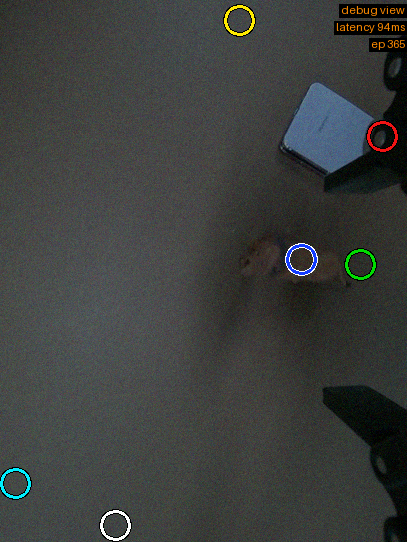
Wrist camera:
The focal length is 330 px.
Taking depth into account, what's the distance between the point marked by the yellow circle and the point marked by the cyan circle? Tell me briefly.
47.7 cm or so.

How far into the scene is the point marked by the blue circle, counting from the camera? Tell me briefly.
The camera is 27.8 cm from the point marked by the blue circle.

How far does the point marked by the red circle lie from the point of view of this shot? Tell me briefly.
The depth is 10.2 cm.

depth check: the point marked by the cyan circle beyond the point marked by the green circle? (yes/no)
no

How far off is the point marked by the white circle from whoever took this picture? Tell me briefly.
29.0 cm or so.

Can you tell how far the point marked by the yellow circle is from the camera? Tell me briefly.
It's about 32.7 cm away.

